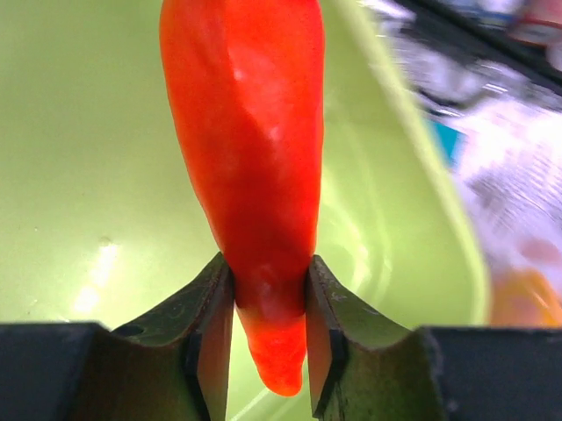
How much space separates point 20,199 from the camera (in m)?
0.182

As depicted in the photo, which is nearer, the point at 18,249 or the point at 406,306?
the point at 18,249

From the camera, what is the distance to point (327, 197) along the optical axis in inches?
9.70

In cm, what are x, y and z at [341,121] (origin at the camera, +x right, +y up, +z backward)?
(2.9, 4.3, -18.1)

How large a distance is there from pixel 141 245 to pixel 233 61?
15.7 cm

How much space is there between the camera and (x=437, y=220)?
19.2 centimetres

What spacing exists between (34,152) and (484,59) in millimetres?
258

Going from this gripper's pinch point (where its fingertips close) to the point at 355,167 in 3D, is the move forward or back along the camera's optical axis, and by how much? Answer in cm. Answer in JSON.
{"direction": "forward", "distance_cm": 5.7}

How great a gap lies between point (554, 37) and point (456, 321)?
20.9 centimetres

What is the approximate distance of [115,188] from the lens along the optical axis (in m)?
0.198

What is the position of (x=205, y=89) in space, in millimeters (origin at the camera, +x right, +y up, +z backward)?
(-17, 27, -84)

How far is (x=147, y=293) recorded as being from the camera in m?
0.218

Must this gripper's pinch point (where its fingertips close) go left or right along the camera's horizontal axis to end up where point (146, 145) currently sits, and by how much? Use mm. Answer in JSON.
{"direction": "left", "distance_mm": 67}

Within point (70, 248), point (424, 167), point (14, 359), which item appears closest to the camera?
point (14, 359)

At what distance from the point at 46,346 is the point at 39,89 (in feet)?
0.603

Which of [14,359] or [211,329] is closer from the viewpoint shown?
[14,359]

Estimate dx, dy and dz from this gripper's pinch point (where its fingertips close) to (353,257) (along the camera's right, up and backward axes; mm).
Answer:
(56, -13, -118)

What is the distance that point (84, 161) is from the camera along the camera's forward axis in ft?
0.622

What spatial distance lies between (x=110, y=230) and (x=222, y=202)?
12.5cm

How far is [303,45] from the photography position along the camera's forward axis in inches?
3.28

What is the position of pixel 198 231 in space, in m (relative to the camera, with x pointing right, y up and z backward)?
(-0.049, -0.013, -0.222)

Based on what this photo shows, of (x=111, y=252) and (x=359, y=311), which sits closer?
(x=359, y=311)

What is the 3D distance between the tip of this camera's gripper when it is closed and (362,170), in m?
0.086

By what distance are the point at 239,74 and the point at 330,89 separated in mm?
95

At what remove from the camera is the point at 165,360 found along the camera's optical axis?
0.143ft

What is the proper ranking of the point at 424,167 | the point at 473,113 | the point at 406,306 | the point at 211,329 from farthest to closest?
1. the point at 473,113
2. the point at 406,306
3. the point at 424,167
4. the point at 211,329

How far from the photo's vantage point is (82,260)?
0.657ft
